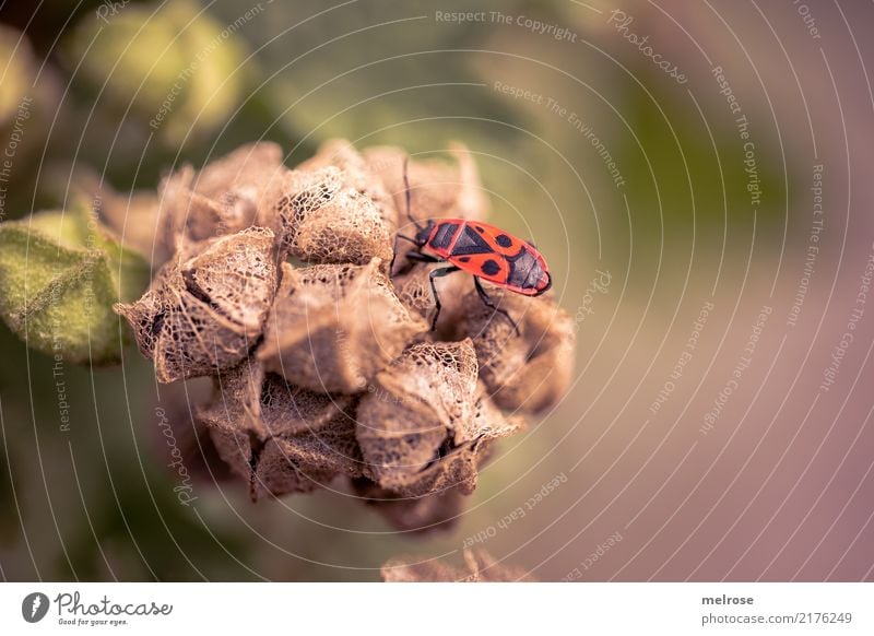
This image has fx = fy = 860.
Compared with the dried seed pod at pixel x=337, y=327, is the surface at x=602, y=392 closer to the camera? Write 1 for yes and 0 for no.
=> 0
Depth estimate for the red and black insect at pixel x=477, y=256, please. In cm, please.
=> roughly 5.5 cm
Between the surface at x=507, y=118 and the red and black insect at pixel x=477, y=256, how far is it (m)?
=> roughly 0.023 m
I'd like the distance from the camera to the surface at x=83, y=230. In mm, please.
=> roughly 59 mm
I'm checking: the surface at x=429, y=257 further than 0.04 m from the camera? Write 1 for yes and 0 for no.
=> 1
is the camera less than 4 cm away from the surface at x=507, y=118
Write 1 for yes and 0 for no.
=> 0
